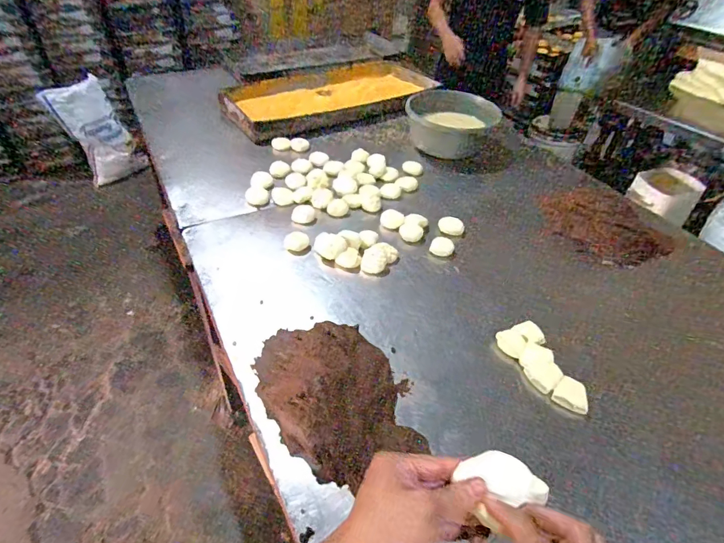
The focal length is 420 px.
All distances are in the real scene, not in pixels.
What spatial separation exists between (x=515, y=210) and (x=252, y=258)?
70.7 cm

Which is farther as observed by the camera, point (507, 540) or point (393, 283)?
point (393, 283)

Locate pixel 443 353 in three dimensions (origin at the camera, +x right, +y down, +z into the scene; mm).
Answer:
(157, 162, 831)

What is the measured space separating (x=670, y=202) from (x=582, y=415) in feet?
7.328

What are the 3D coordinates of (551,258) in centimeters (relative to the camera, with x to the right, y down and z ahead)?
(44.7, -2.9, 105.2)

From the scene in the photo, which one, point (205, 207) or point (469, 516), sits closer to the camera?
point (469, 516)

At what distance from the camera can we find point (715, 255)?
1.048 meters

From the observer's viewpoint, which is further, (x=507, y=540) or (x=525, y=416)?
(x=525, y=416)

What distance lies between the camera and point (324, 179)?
1.213 meters

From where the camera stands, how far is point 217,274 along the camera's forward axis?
928 mm

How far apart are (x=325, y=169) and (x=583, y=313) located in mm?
758

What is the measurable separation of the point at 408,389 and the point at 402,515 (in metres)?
0.456

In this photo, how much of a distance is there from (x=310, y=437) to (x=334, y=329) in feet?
0.650

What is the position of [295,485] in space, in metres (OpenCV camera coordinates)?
(-0.100, 0.318, 0.602)

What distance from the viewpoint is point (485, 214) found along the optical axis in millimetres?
1167

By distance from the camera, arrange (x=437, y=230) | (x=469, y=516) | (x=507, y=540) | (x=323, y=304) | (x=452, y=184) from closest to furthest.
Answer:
(x=507, y=540)
(x=469, y=516)
(x=323, y=304)
(x=437, y=230)
(x=452, y=184)

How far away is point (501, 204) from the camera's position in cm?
119.9

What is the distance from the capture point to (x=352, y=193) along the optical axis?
3.851ft

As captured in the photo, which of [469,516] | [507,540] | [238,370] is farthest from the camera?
[238,370]

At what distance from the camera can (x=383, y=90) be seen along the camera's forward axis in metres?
1.757

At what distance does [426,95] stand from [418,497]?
136.4 cm

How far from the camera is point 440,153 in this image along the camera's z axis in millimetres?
1426

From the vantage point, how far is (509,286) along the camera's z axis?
997 millimetres
